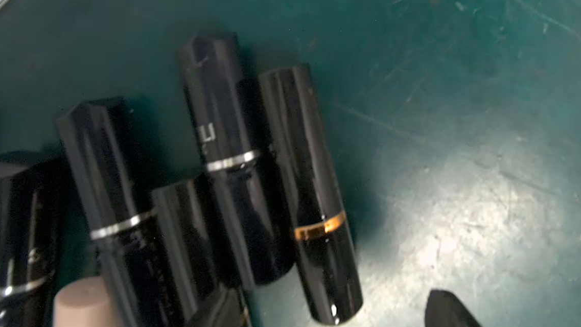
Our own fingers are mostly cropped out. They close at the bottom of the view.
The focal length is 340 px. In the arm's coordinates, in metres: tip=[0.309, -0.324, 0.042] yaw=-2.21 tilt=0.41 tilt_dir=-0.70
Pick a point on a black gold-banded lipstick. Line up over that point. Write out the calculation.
Black gold-banded lipstick: at (319, 222)
Going straight down, the gripper lands at: (331, 280)
Offset right in the image ~ -0.004 m
Offset up in the image ~ 0.018 m
Image right, in the arm's axes = (cos(yaw), sin(yaw)) = (cos(-2.21), sin(-2.21)) = (-0.597, -0.803)
Image up, in the arm's axes = (-sin(yaw), cos(yaw)) = (0.803, -0.597)
Move = offset right * image right + offset up * image up = -0.004 * (-0.597, -0.803) + 0.018 * (0.803, -0.597) = (0.017, -0.008) m
Goal = tip + move = (0.309, -0.324) + (0.017, -0.008) = (0.326, -0.332) m
Distance to move = sqrt(0.017**2 + (-0.008)**2) = 0.019 m
Already lined up (within 0.02 m)? 0.019 < 0.02, so yes
